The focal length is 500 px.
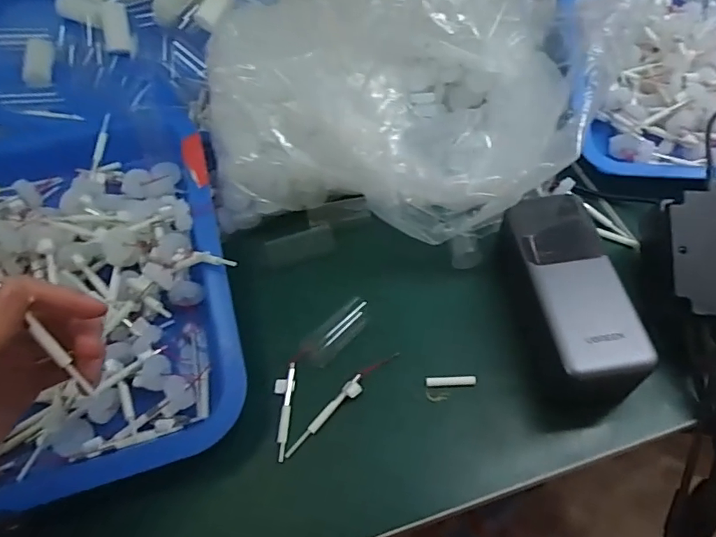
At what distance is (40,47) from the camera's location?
1.494ft

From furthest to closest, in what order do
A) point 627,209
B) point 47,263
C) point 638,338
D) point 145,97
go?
point 145,97, point 627,209, point 47,263, point 638,338

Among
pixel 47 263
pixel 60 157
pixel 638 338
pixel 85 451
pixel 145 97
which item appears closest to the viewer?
pixel 638 338

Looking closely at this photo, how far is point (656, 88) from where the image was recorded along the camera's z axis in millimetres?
410

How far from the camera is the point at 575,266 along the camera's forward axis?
301mm

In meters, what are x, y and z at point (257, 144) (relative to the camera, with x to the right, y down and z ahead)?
(-0.071, -0.089, 0.364)

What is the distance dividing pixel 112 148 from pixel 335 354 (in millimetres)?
232

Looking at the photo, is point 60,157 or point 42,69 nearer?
point 42,69

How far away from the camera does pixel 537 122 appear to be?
436mm

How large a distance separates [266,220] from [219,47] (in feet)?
0.455

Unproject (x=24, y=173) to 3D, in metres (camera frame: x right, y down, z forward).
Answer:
(-0.306, -0.087, 0.482)

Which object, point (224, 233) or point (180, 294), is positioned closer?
point (180, 294)

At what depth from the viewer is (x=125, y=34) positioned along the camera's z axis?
47.4cm

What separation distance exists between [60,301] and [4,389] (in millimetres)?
54

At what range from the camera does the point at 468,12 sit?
1.283ft

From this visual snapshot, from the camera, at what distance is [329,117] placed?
378 mm

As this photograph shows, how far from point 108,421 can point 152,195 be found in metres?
0.159

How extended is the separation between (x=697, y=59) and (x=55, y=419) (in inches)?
21.03

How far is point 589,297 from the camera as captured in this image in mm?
287

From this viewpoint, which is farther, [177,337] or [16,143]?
[16,143]

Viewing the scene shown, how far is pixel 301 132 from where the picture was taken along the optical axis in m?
0.369

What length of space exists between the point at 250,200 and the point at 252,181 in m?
0.015

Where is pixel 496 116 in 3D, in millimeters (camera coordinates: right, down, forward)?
(124, -136, 443)
